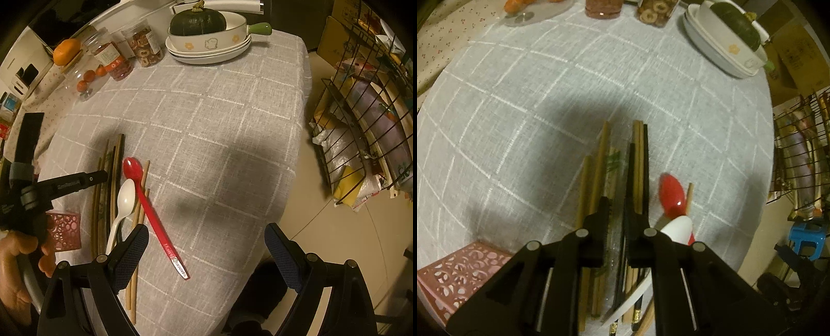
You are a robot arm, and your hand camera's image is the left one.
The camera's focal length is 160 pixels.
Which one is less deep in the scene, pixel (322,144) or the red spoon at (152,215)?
The red spoon at (152,215).
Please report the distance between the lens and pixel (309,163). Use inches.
16.9 in.
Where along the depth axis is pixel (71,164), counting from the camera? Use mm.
257 mm.
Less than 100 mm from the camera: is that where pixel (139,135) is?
No.
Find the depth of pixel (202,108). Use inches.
8.8 in.
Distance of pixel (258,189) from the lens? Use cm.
18.8 cm.
